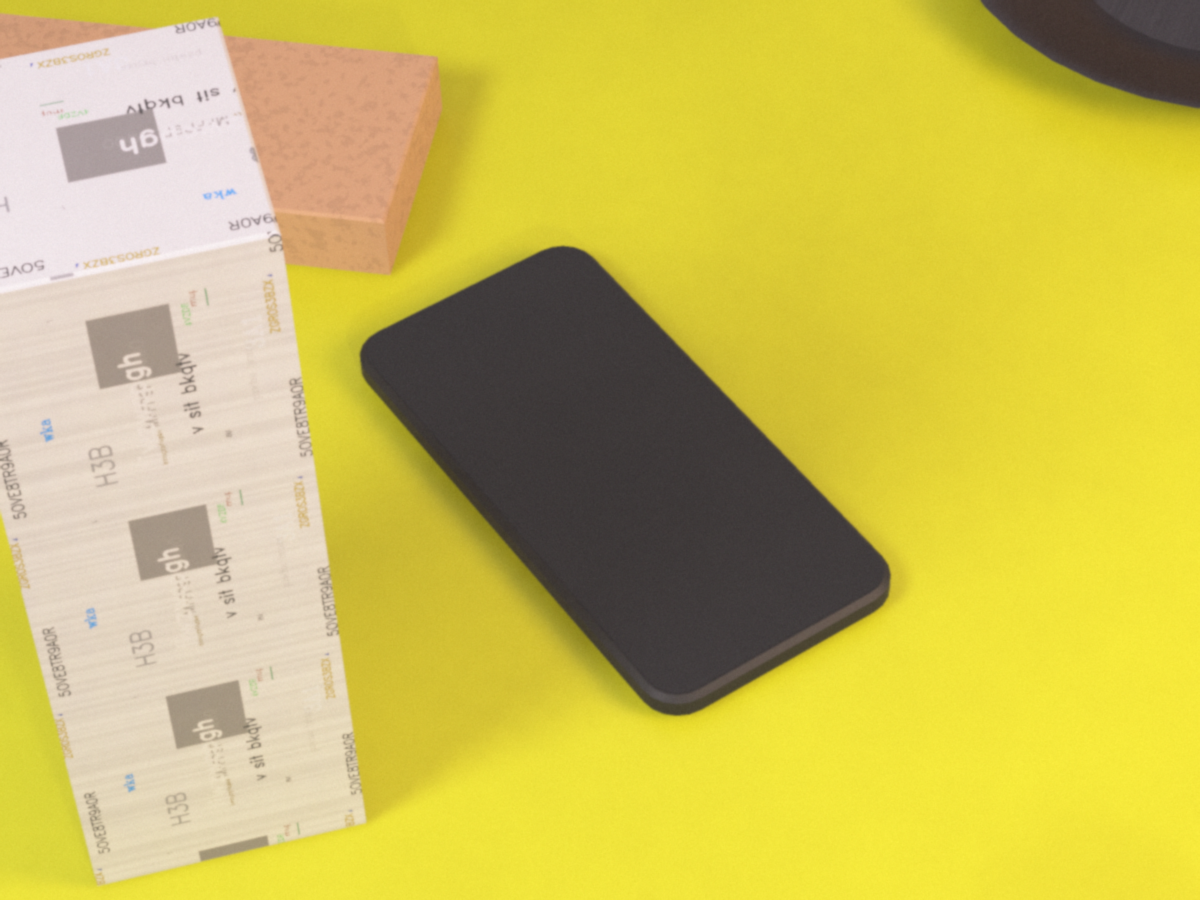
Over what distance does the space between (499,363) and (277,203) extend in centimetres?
8.1

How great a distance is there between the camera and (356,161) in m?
0.915

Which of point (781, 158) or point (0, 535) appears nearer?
point (0, 535)

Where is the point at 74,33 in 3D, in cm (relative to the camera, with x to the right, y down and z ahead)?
(-15.4, -12.2, 95.5)

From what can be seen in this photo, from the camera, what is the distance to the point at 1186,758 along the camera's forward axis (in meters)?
0.797

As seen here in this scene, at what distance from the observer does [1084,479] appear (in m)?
0.858

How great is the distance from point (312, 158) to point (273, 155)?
11mm

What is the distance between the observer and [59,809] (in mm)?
797

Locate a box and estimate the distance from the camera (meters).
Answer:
(163, 459), 0.679 meters

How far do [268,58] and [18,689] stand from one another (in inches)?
8.61

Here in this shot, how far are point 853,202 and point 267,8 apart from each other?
0.195m

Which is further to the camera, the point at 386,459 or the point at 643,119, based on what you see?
the point at 643,119

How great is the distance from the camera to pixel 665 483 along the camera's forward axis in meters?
0.850

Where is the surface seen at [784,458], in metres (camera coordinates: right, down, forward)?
(0.048, 0.002, 0.855)

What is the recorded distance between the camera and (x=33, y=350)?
2.122 ft

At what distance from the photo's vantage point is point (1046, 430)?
2.853 ft

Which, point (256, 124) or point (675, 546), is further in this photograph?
point (256, 124)

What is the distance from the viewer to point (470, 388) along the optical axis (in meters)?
0.875
